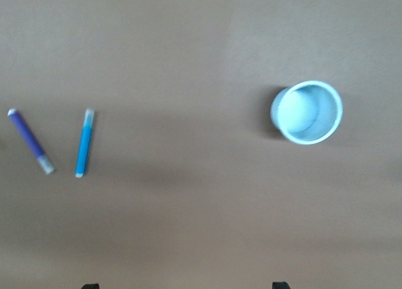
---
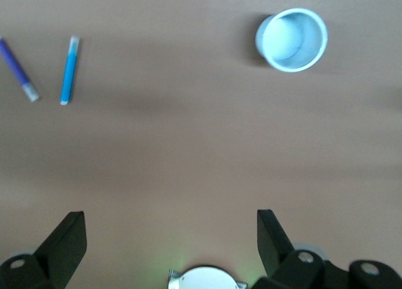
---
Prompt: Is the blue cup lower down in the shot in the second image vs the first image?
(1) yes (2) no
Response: 2

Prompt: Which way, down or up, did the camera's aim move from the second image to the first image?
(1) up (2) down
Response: 1

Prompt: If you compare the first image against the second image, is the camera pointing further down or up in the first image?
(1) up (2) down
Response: 1

